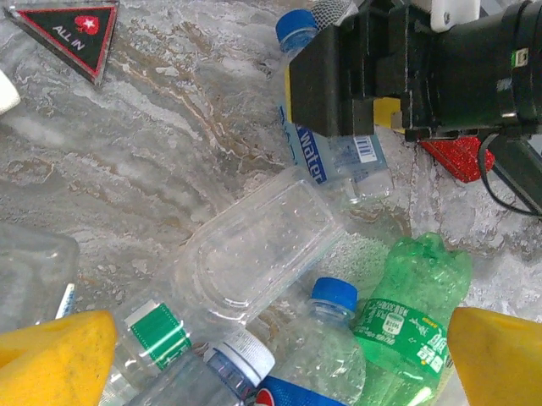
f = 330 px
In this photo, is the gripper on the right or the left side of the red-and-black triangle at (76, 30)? Right.
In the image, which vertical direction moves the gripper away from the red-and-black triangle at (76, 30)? Down.
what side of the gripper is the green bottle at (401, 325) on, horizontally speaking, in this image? Right.
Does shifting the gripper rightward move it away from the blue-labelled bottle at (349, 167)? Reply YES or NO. NO.
